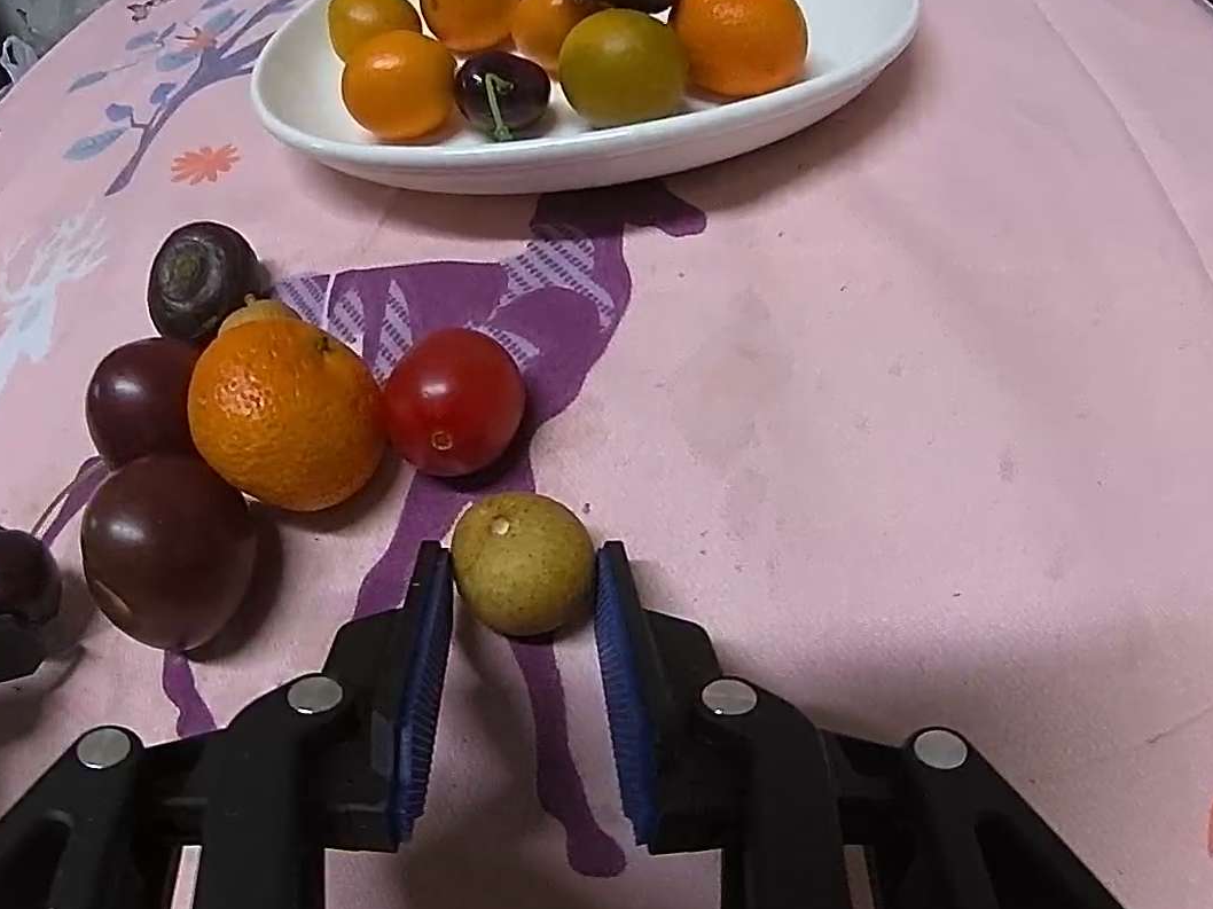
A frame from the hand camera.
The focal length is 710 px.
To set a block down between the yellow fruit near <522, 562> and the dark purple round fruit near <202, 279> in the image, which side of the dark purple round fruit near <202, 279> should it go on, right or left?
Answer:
right
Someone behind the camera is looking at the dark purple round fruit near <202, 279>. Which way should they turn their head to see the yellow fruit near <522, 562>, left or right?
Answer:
right
